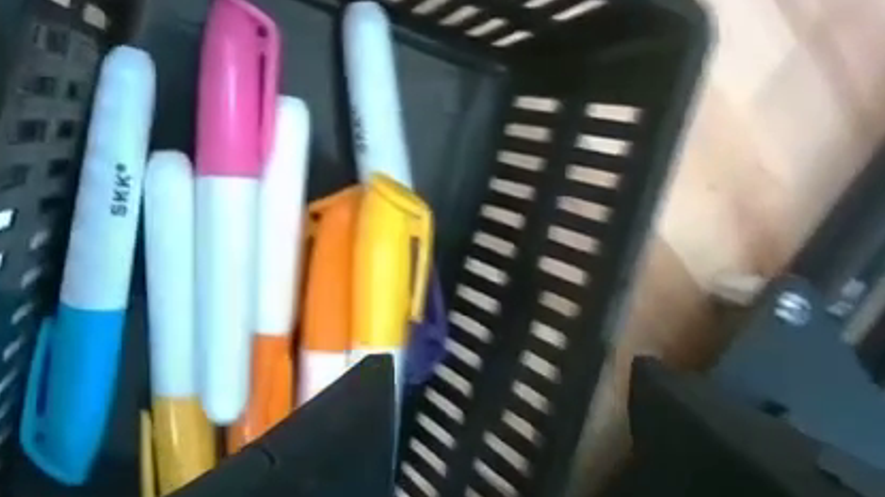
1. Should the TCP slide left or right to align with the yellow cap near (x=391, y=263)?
The answer is left.
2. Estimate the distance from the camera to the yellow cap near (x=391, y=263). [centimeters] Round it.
The depth is 15 cm.
